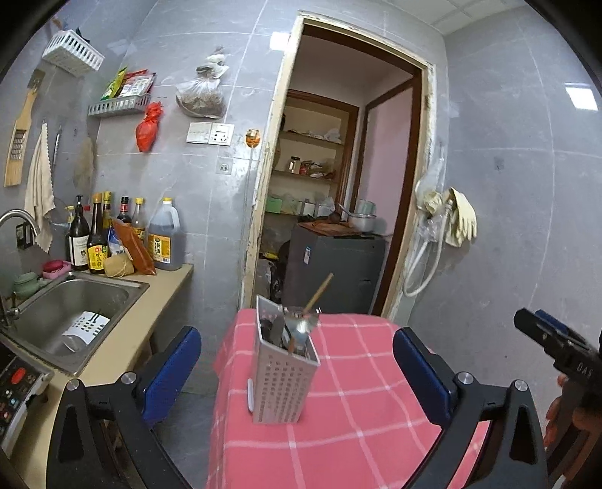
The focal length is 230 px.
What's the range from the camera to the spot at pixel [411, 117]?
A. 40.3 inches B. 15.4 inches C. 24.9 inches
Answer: A
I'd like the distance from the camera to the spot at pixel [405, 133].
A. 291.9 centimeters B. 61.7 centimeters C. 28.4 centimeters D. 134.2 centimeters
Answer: D
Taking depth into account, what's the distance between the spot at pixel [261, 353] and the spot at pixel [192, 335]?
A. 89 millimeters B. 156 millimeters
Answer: B
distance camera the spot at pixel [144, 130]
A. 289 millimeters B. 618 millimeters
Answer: B
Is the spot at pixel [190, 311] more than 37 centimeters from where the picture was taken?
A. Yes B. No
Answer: A
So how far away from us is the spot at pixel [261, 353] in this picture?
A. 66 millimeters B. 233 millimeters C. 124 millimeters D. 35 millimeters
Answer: B
